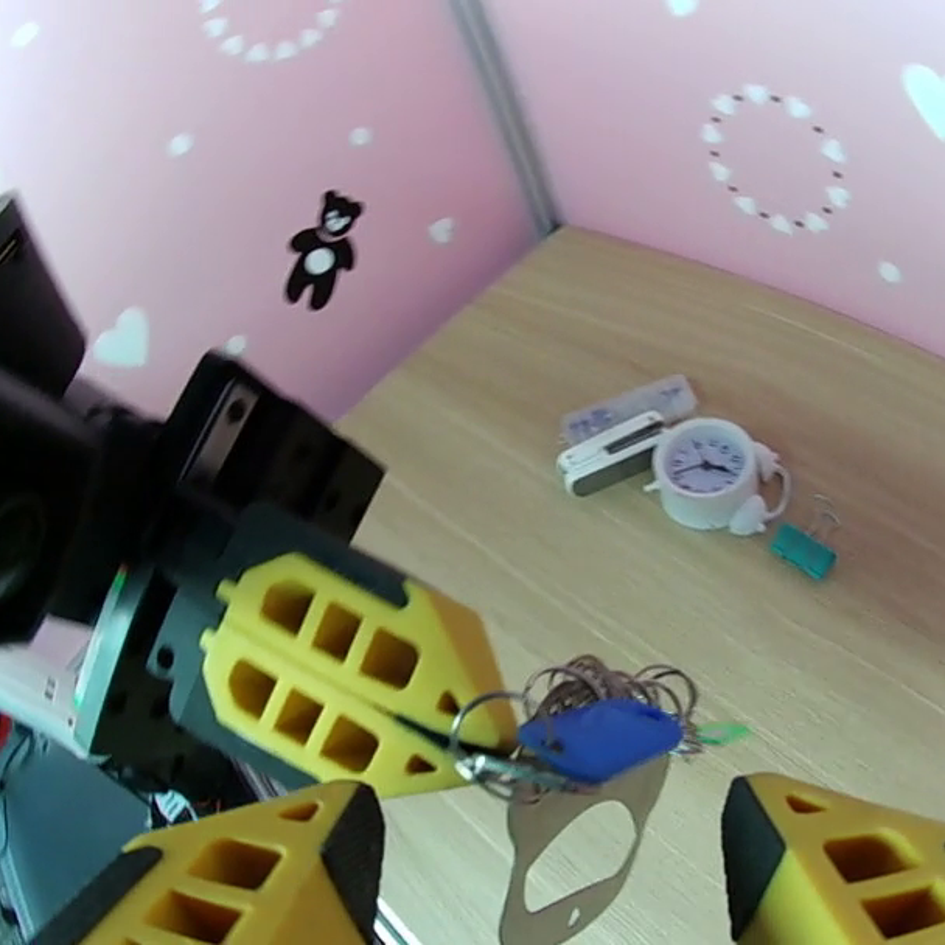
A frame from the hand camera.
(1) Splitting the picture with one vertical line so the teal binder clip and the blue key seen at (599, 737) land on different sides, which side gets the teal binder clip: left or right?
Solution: Right
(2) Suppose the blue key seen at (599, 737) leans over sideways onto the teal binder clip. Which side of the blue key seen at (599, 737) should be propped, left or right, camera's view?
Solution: Right
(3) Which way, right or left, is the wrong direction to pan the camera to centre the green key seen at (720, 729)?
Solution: Left
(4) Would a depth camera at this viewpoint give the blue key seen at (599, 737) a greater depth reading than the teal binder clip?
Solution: No
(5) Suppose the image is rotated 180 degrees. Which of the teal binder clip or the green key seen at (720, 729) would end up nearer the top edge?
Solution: The green key
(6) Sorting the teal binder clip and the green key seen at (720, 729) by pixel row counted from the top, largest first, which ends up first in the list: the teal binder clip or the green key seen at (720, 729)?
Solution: The green key
